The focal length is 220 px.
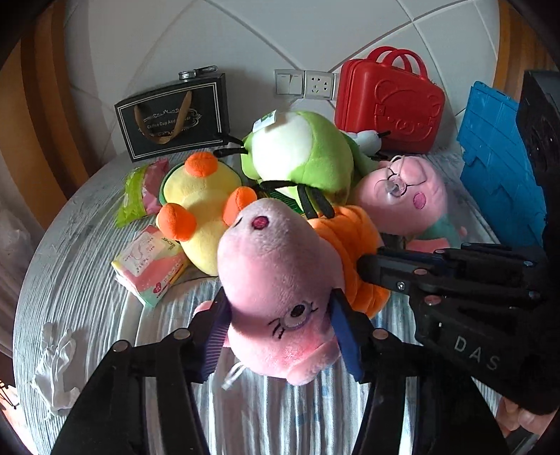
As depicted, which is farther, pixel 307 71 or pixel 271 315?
pixel 307 71

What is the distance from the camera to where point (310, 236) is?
105 millimetres

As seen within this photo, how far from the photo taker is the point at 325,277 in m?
0.106

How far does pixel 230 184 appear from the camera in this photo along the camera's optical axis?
274mm

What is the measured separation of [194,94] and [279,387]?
0.534 meters

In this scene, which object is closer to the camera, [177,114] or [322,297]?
[322,297]

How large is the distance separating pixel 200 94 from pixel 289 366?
19.83 inches

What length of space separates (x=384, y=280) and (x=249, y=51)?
0.585m

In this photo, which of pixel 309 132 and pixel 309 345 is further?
pixel 309 132

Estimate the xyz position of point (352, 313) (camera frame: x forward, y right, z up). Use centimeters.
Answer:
(8.8, 3.2, -3.8)

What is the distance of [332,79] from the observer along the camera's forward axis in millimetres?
485

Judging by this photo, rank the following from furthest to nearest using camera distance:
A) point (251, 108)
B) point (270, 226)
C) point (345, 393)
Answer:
point (251, 108) > point (345, 393) > point (270, 226)

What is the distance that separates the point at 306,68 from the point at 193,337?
0.622 metres

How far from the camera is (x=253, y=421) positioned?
0.145 m

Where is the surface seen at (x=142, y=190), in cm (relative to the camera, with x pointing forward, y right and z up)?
(31.5, -23.3, 6.6)

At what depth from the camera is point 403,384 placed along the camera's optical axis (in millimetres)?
44

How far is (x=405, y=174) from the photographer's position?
0.186m

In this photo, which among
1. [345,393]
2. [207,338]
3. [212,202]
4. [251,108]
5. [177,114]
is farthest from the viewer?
[251,108]

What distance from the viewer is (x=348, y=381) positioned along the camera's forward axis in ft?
0.567

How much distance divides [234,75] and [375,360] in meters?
0.619

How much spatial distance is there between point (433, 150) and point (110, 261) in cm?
91.1

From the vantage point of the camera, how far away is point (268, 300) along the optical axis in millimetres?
88

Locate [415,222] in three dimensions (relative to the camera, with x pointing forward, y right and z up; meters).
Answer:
(0.190, 0.137, 0.007)
